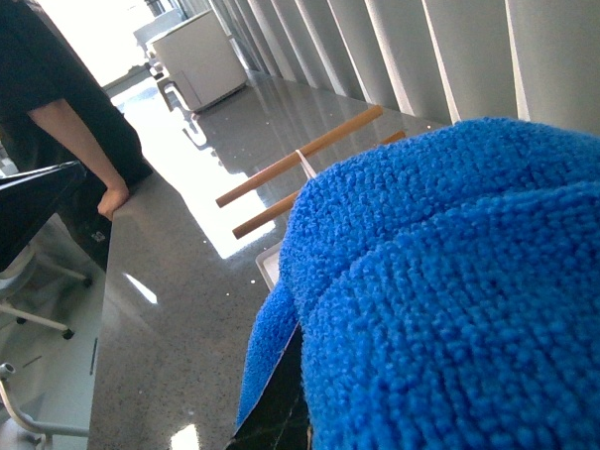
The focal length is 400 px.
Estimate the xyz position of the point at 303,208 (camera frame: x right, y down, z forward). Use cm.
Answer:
(0.1, -0.3, 7.7)

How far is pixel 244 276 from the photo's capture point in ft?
1.99

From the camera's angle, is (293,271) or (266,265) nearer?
(293,271)

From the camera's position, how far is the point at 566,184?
6.4cm

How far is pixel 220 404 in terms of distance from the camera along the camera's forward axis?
0.43 meters

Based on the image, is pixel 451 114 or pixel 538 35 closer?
pixel 538 35

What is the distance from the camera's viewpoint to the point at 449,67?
23.41 inches

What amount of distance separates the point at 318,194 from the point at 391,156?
0.01 metres

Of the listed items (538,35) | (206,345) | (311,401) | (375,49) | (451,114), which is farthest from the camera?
(375,49)

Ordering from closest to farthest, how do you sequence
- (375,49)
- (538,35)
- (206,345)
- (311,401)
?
(311,401) < (538,35) < (206,345) < (375,49)

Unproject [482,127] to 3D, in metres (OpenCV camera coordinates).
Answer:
(0.034, -0.018, 0.073)

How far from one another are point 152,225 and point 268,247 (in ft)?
1.34

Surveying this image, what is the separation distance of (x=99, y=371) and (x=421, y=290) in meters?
0.63

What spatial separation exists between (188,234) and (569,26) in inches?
26.87

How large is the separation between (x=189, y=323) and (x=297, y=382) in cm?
53.7

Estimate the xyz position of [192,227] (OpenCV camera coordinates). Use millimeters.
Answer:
(-225, 5, 826)

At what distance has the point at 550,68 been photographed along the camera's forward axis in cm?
43.7

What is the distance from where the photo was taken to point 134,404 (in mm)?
487

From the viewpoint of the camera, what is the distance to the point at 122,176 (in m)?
1.20

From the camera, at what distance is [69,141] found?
1036mm

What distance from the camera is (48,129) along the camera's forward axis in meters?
1.01

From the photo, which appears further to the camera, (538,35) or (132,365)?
(132,365)

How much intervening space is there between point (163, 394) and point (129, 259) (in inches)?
16.84
